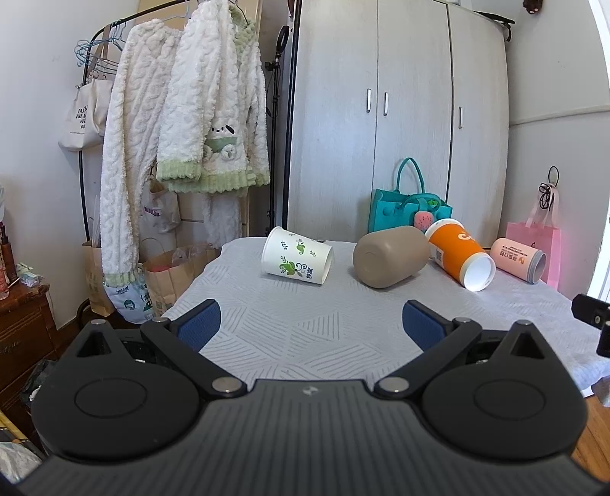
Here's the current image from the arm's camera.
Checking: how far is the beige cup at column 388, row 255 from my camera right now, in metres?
It's about 0.341 metres away.

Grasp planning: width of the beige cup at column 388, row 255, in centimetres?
Maybe 7.2 centimetres.

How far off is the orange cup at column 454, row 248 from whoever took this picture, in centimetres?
39.5 centimetres or so.

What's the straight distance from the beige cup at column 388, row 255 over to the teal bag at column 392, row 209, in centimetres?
Close to 63.0 centimetres.

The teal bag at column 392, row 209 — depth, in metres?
I'd say 0.932 metres.

